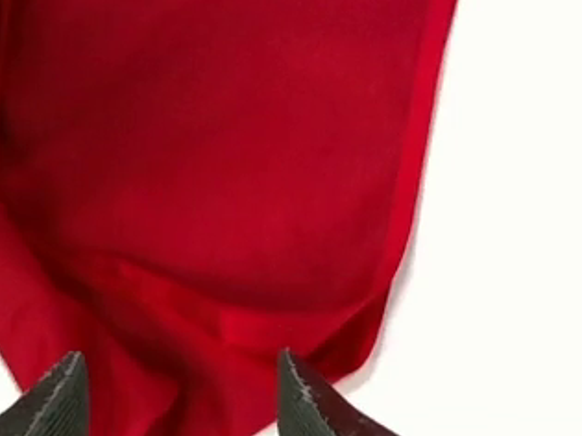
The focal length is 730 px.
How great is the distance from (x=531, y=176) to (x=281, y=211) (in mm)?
87

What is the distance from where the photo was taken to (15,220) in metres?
0.274

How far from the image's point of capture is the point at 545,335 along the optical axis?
0.259 meters

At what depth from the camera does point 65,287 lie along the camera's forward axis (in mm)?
268

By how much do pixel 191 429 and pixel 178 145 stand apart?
4.21 inches

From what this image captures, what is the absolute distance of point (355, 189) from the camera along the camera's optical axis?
0.270 metres

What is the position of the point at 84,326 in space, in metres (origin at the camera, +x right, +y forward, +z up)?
(-0.077, 0.261, -0.040)

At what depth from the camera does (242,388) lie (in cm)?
25.8

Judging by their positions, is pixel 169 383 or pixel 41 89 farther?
pixel 41 89

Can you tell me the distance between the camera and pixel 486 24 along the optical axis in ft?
0.903

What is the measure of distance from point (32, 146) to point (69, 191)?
24 mm

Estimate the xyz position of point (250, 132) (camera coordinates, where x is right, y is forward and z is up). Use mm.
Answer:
(-16, 275, 32)

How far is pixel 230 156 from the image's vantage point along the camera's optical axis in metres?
0.274

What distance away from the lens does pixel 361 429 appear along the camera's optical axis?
10.7 centimetres

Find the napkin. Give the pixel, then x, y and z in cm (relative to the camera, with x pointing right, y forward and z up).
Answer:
(211, 111), at (-3.1, 27.7, 4.0)

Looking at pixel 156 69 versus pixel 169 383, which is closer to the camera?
pixel 169 383

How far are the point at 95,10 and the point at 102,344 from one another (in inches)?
5.18
